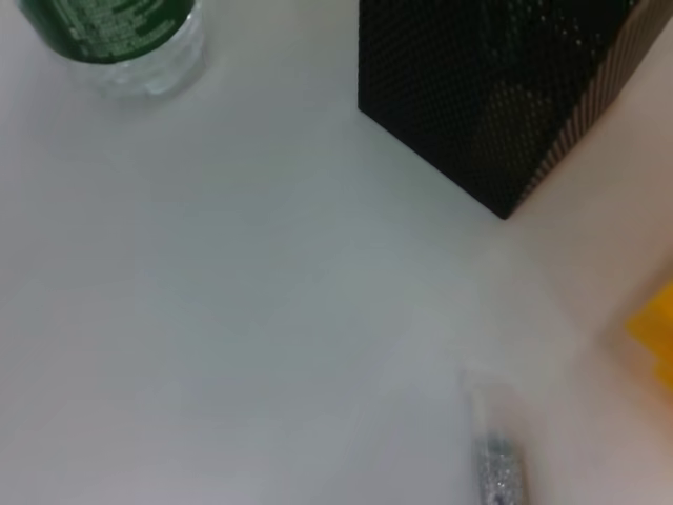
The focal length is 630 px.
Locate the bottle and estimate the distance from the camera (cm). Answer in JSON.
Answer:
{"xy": [116, 41], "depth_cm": 20.7}

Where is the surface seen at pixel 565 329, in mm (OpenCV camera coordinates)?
(74, 25, 213)

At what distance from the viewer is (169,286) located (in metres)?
0.220

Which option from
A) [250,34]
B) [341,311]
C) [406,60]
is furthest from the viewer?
[250,34]

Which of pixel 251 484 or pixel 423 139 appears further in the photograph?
pixel 423 139

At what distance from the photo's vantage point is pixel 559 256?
222 millimetres

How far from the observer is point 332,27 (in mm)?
254

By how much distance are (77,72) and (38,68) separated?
3.4 centimetres

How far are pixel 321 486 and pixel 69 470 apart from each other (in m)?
0.079

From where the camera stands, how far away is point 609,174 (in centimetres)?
23.1

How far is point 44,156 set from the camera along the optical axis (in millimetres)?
237

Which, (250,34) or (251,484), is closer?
(251,484)

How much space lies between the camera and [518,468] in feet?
0.650

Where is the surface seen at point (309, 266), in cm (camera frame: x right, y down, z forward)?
(-1.2, 0.4, 22.2)

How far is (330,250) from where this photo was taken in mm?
223

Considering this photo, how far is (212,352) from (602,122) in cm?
16.3

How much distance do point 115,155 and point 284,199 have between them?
6.6 cm

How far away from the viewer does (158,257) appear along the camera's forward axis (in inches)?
8.81
